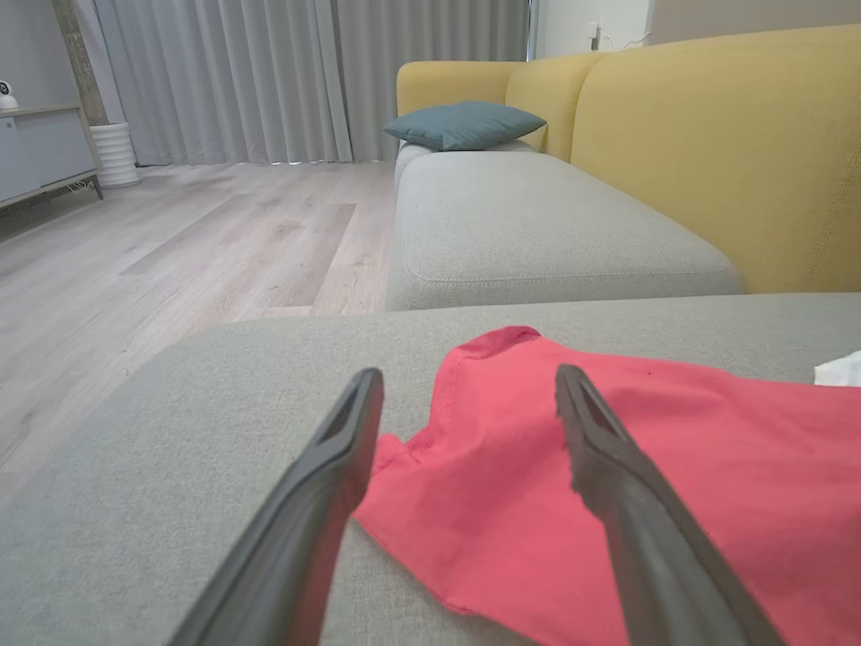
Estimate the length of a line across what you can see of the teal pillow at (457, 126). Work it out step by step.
Real span ~ 63.8 cm
Opposite edges: (386, 126), (542, 126)
Span in the image = 542 - 386 = 156 px
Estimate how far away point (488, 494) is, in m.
0.22
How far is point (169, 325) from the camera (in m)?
1.19
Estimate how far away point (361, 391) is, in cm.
9.4
